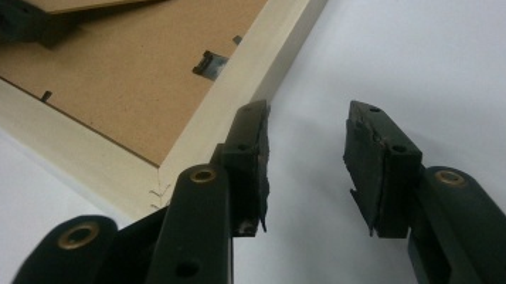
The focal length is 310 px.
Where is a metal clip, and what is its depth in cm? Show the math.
Position in the image: (210, 64)
Edge pixels: (204, 75), (215, 54)
Apparent span = √((215 − 204)² + (75 − 54)²) = 24 px
Actual span ≈ 1.3 cm
Depth = focal length × actual span ÷ apparent span = 310 × 1.3 ÷ 24 = 16.8 cm
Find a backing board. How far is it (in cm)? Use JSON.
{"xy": [119, 77], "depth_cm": 17.3}
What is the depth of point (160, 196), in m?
0.111
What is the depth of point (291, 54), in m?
0.161
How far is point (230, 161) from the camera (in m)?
0.072
